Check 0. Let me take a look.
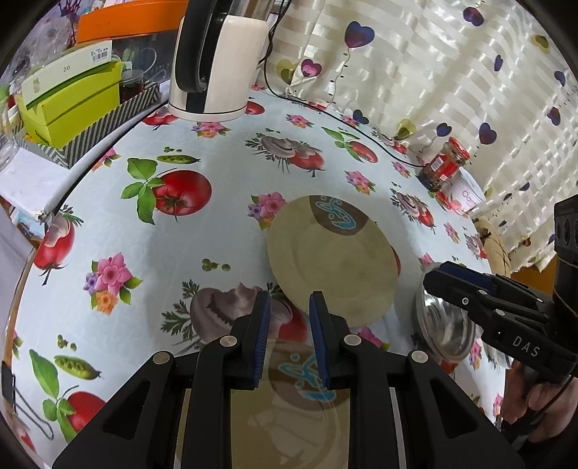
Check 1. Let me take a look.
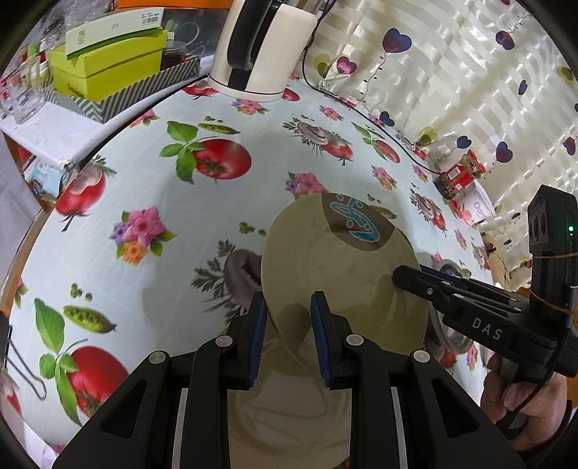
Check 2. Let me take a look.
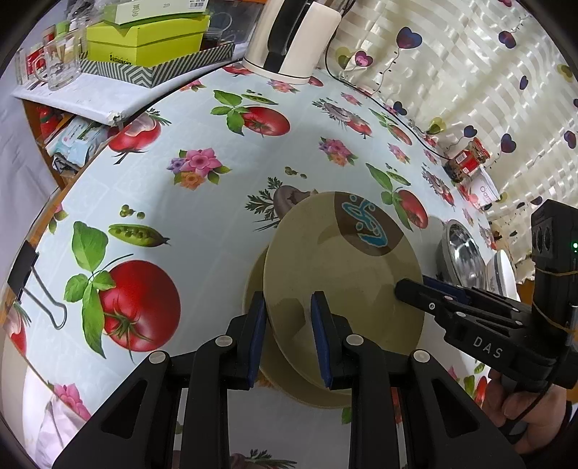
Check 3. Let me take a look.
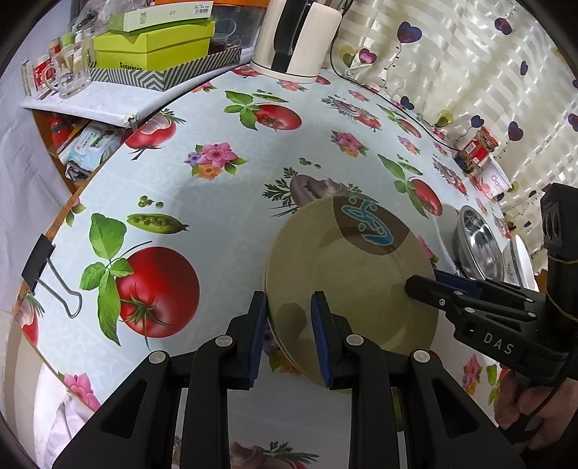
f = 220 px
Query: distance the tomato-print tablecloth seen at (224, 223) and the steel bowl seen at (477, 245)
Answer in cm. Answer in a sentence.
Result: A straight line from the tomato-print tablecloth seen at (224, 223) to the steel bowl seen at (477, 245) would be 35.8 centimetres long.
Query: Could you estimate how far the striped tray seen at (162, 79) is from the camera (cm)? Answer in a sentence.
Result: The striped tray seen at (162, 79) lies at roughly 22.2 centimetres from the camera.
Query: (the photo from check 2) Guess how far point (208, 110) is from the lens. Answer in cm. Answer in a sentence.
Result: The camera is separated from point (208, 110) by 23.0 centimetres.
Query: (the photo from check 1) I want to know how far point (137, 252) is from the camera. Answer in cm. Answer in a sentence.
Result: By my estimate, point (137, 252) is 15.1 centimetres from the camera.
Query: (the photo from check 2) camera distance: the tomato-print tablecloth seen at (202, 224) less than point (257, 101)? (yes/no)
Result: yes
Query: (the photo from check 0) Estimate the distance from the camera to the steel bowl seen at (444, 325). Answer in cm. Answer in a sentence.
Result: The depth at the steel bowl seen at (444, 325) is 23.4 centimetres.
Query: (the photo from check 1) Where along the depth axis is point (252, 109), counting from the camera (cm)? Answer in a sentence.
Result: The z-distance from the camera to point (252, 109) is 29.3 centimetres.
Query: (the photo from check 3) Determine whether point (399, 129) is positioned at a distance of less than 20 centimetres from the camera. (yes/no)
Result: no
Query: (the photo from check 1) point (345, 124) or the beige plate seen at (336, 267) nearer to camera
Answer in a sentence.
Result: Looking at point (345, 124) and the beige plate seen at (336, 267), the camera sits closer to the beige plate seen at (336, 267).
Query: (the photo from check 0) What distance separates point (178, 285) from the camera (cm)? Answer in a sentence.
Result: Point (178, 285) lies at roughly 16.7 centimetres from the camera.
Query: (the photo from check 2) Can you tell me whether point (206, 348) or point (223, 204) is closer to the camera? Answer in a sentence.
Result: Depth-wise, of point (206, 348) and point (223, 204), the nearer is point (206, 348).
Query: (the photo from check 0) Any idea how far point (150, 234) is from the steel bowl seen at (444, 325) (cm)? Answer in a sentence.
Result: A straight line from point (150, 234) to the steel bowl seen at (444, 325) would be 36.9 centimetres long.
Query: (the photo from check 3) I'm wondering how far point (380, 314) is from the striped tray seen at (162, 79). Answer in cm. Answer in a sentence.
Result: The real-world distance between the striped tray seen at (162, 79) and point (380, 314) is approximately 39.5 centimetres.
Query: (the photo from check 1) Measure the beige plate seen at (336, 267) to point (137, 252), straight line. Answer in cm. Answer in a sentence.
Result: Measured point to point, the beige plate seen at (336, 267) and point (137, 252) are 15.6 centimetres apart.
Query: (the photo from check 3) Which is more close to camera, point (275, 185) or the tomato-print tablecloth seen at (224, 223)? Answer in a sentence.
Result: Of point (275, 185) and the tomato-print tablecloth seen at (224, 223), the one in front from the camera's view is the tomato-print tablecloth seen at (224, 223).
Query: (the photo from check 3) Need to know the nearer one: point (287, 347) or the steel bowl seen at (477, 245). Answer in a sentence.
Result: Comparing point (287, 347) and the steel bowl seen at (477, 245), the smaller distance from the camera belongs to point (287, 347).
